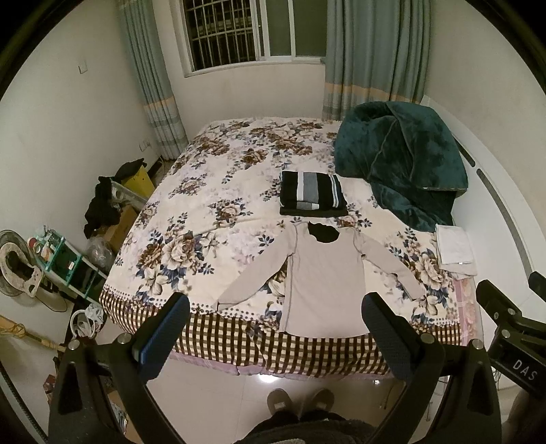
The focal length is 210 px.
> Next: the surface at (208, 208) or the surface at (146, 188), which is closer to the camera?
The surface at (208, 208) is nearer the lens.
> What's the camera's distance to the surface at (151, 132)?
Its depth is about 1487 mm.
> Is the surface at (143, 112) less than 900 mm out from the lens? Reply YES or NO.
NO
> What's the range from the camera to the surface at (199, 404)?
I'd estimate 609 mm.
> Tell me the distance from the viewpoint to the surface at (201, 177).
Depth: 871 mm.
> Quick one: depth of the surface at (376, 157)?
I'd say 714 mm.
